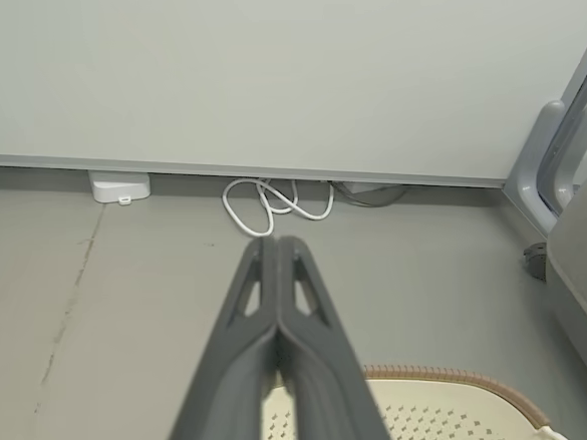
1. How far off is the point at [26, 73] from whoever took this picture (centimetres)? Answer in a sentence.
It's roughly 66.7 cm from the lens.
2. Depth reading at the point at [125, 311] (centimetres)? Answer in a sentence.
Its depth is about 64.3 cm.
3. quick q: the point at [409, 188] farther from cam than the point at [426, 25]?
Yes.
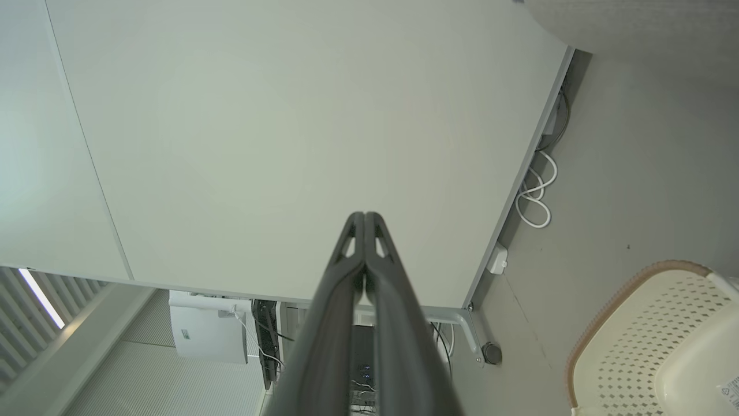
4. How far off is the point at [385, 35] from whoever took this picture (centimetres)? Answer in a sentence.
It's roughly 53.4 cm from the lens.
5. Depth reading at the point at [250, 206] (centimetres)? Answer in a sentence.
Its depth is about 74.3 cm.
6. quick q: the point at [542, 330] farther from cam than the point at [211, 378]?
No.
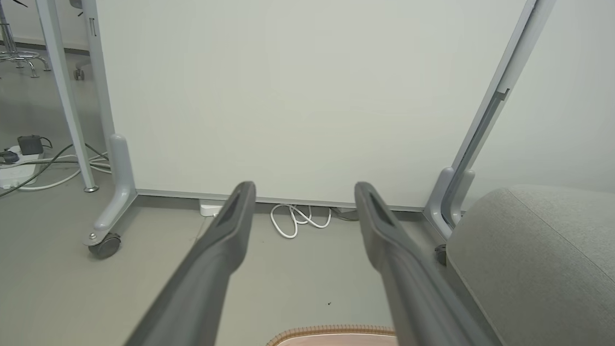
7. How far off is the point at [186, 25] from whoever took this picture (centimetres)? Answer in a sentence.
It's roughly 56.8 cm from the lens.
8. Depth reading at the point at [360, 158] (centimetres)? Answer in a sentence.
Its depth is about 77.7 cm.
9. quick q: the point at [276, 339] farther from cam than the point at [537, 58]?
No.
